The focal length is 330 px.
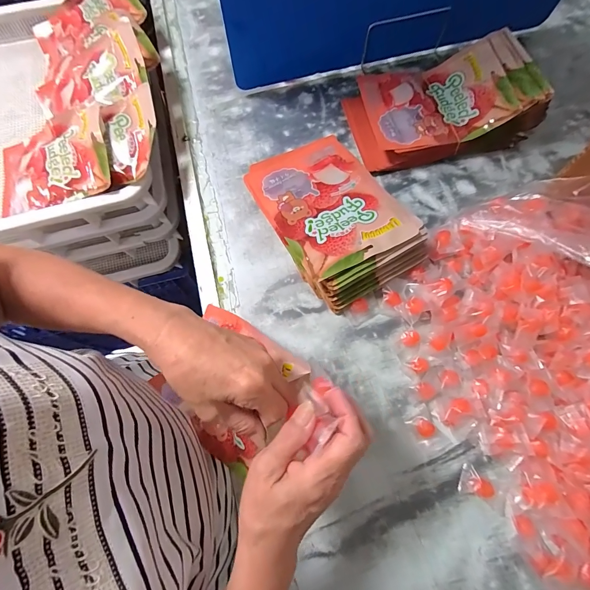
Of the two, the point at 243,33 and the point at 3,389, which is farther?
the point at 243,33

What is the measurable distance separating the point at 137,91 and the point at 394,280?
1.597ft

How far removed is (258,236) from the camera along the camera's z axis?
0.49 m

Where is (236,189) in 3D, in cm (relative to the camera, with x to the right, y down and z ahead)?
(-9.3, -16.8, 52.0)

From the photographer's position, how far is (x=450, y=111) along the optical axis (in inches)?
20.49

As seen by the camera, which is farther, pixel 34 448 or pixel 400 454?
pixel 400 454

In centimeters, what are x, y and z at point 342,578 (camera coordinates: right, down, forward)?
(5.1, 30.9, 35.4)

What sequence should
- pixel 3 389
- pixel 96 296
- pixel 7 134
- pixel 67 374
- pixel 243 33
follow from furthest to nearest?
pixel 7 134 → pixel 243 33 → pixel 96 296 → pixel 67 374 → pixel 3 389

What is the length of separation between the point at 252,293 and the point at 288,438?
0.25m

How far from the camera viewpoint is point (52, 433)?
0.652 feet

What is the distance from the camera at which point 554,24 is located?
2.058 feet

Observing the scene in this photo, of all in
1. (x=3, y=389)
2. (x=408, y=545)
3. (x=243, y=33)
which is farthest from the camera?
(x=243, y=33)

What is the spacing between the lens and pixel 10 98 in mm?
612

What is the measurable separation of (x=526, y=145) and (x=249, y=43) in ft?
1.56

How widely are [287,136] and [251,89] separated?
0.385 feet

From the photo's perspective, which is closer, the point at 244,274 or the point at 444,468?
the point at 444,468

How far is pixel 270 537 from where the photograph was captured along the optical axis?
23.1 centimetres

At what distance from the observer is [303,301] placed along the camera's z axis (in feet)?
1.50

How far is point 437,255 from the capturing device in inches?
17.88

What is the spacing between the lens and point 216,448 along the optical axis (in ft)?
1.17

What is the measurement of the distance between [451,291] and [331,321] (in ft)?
0.53

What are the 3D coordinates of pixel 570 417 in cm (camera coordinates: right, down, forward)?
(31.7, 14.1, 37.5)

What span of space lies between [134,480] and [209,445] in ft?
0.42
